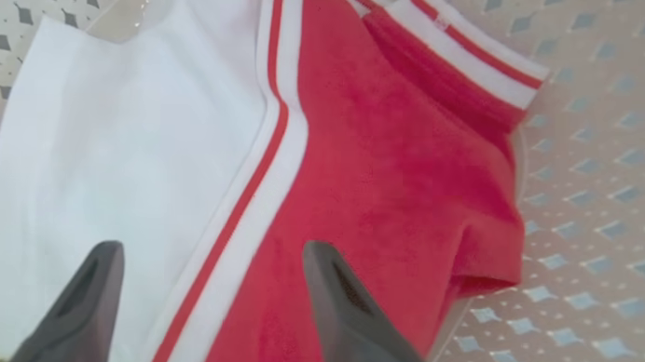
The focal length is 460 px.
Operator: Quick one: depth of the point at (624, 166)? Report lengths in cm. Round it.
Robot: 15 cm
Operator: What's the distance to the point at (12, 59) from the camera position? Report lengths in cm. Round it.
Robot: 18 cm
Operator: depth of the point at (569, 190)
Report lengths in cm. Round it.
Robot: 17 cm
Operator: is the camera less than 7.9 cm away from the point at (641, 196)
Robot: no
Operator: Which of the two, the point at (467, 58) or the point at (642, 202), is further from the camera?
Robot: the point at (467, 58)
